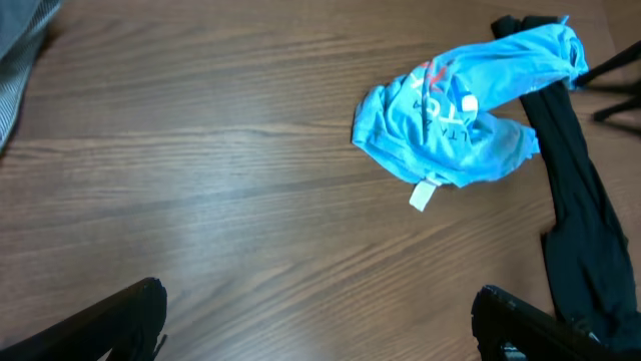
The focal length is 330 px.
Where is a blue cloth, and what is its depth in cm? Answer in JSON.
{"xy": [428, 131], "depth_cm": 43.3}
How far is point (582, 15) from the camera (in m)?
0.740
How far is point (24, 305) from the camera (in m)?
0.268
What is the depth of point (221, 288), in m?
0.335
